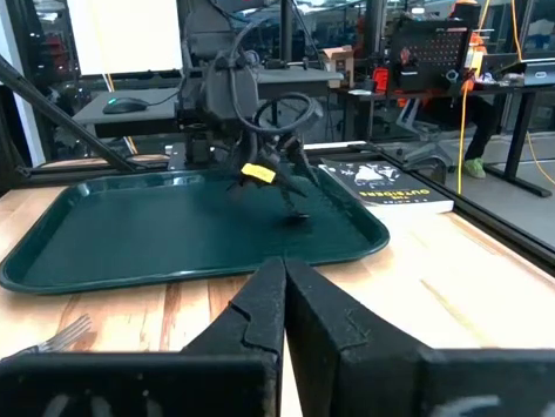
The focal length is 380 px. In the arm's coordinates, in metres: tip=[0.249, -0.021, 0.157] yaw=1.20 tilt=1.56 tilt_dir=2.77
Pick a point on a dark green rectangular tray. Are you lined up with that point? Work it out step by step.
Dark green rectangular tray: pixel (153, 228)
Where the gripper would land if lowered vertically: below the image
Offset right in the image ≈ -0.147 m
Offset up in the image ≈ 0.391 m
Image right, in the arm's axes = (cos(yaw), sin(yaw)) = (cos(1.20), sin(1.20)) = (0.362, 0.932)
Image up, in the arm's axes = (-sin(yaw), cos(yaw)) = (-0.932, 0.362)
Move = offset right × image right + offset up × image up = -0.147 × (0.362, 0.932) + 0.391 × (-0.932, 0.362) = (-0.418, 0.005) m
Target = tip + move = (0.249, -0.021) + (-0.418, 0.005) = (-0.169, -0.016) m
Length of the move = √((-0.418)² + 0.005²) = 0.418 m
Lined up (within 0.02 m)? 0.418 ≥ 0.02, so no
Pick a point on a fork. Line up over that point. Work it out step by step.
Fork: pixel (67, 336)
Where the gripper would land if lowered vertically: below the image
Offset right in the image ≈ -0.179 m
Offset up in the image ≈ 0.185 m
Image right, in the arm's axes = (cos(yaw), sin(yaw)) = (cos(1.20), sin(1.20)) = (0.362, 0.932)
Image up, in the arm's axes = (-sin(yaw), cos(yaw)) = (-0.932, 0.362)
Move = offset right × image right + offset up × image up = -0.179 × (0.362, 0.932) + 0.185 × (-0.932, 0.362) = (-0.237, -0.100) m
Target = tip + move = (0.249, -0.021) + (-0.237, -0.100) = (0.012, -0.121) m
Length of the move = √((-0.237)² + (-0.100)²) = 0.257 m
Already lined up (within 0.02 m)? 0.257 ≥ 0.02, so no
